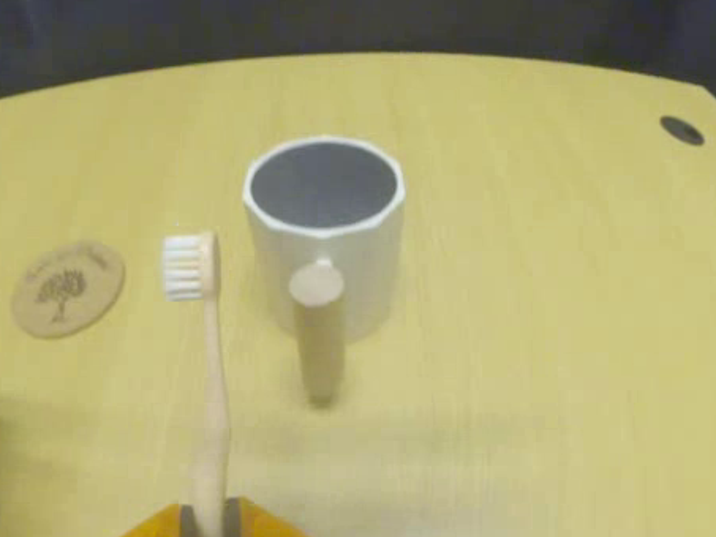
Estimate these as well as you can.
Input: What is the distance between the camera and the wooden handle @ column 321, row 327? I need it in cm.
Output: Approximately 20.0 centimetres.
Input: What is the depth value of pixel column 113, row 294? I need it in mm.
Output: Approximately 319 millimetres.
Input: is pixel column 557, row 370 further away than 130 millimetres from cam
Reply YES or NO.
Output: YES.
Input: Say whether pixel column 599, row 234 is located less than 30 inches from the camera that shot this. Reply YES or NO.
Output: YES.
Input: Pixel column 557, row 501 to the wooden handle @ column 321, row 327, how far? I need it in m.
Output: Approximately 0.163 metres.
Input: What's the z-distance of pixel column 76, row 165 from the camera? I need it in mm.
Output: Approximately 432 millimetres.
